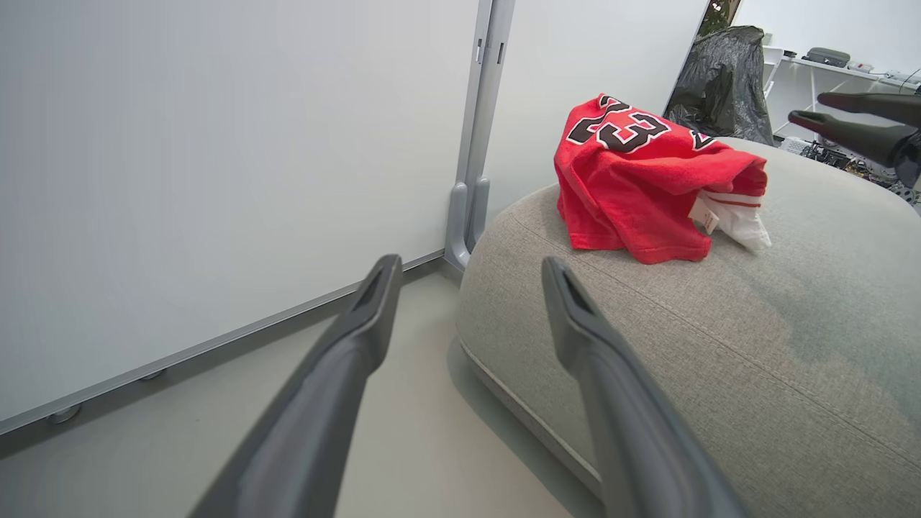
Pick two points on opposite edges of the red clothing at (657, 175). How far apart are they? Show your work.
Actual span ≈ 13.5 cm
Opposite edges: (628, 249), (678, 125)
Apparent span = √((678 - 628)² + (249 - 125)²) = 134 px
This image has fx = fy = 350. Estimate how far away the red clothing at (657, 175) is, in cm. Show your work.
Depth = focal length × actual span / apparent span = 350 × 13.5 / 134 = 35.3 cm
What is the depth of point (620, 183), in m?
0.336
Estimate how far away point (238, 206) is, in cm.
45.9
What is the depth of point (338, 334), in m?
0.076
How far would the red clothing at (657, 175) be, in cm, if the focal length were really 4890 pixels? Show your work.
Depth = focal length × actual span / apparent span = 4890 × 13.5 / 134 = 492.6 cm
